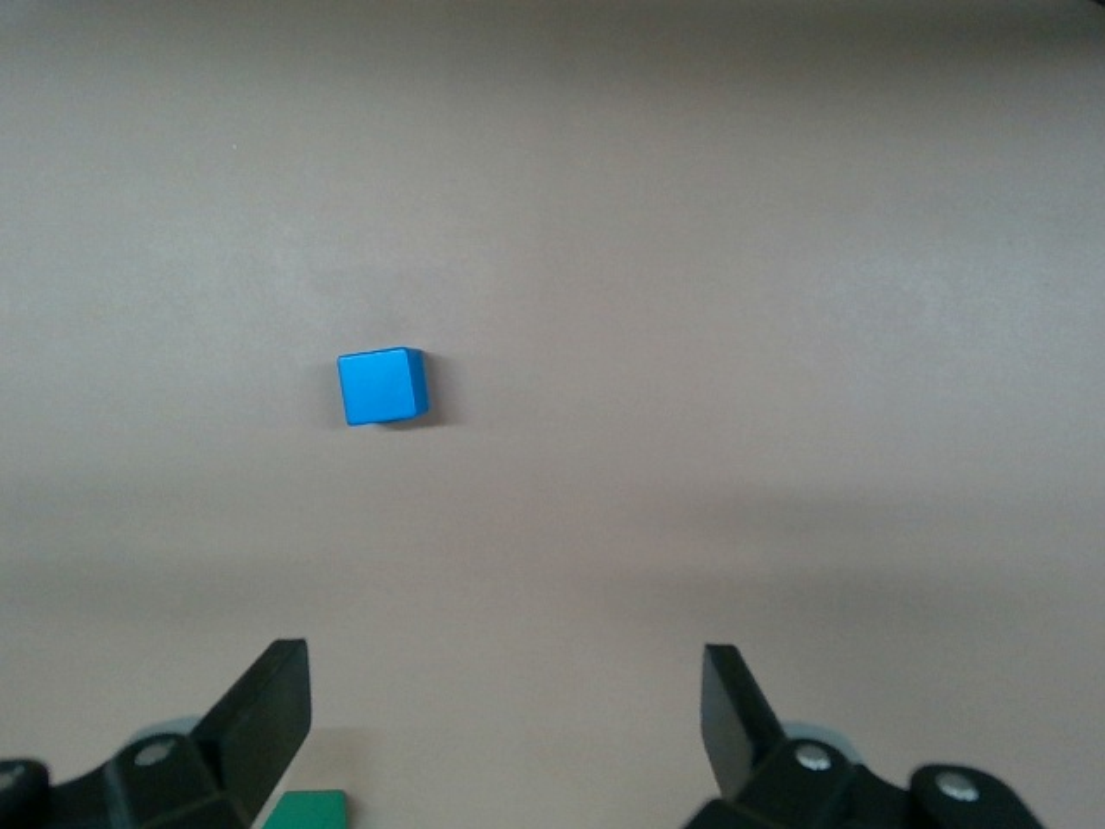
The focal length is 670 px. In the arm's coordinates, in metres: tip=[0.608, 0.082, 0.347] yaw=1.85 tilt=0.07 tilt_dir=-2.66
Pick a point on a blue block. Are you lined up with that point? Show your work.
Blue block: pixel (382, 380)
Going straight down, the gripper lands at: (545, 475)
Error right in the image ≈ -0.109 m
Error up in the image ≈ 0.074 m
Image right, in the arm's axes = (cos(yaw), sin(yaw)) = (cos(1.85), sin(1.85)) = (-0.276, 0.961)
Image up, in the arm's axes = (-sin(yaw), cos(yaw)) = (-0.961, -0.276)
Move = error right × image right + error up × image up = -0.109 × (-0.276, 0.961) + 0.074 × (-0.961, -0.276) = (-0.041, -0.125) m
New position = tip + move = (0.608, 0.082) + (-0.041, -0.125) = (0.567, -0.043) m
Distance to move = √((-0.041)² + (-0.125)²) = 0.132 m
Lined up (within 0.02 m)? 0.132 ≥ 0.02, so no
